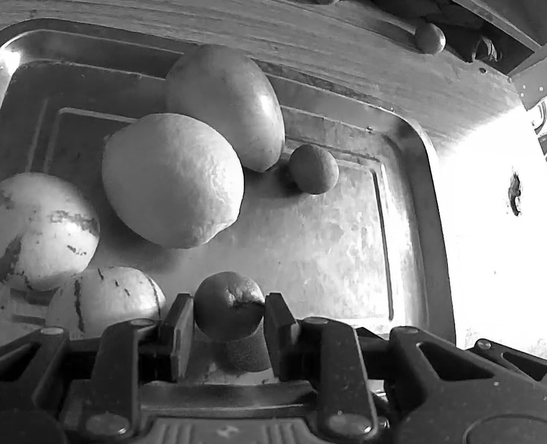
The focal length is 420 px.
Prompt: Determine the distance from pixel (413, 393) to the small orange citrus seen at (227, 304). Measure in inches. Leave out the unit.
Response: 3.0

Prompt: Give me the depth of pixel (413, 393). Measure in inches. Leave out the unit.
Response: 2.8

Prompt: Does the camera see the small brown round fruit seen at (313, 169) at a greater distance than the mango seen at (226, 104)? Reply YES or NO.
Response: YES

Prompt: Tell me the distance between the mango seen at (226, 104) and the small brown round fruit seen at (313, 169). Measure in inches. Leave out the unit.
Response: 2.6

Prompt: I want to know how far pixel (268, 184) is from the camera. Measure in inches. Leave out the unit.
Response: 9.2

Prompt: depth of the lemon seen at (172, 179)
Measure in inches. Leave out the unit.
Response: 6.1

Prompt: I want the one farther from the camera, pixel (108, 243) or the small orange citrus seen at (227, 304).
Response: pixel (108, 243)

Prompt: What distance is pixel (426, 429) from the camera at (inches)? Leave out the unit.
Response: 2.3

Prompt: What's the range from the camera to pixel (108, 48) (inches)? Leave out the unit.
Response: 8.0

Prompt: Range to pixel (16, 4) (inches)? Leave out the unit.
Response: 7.7

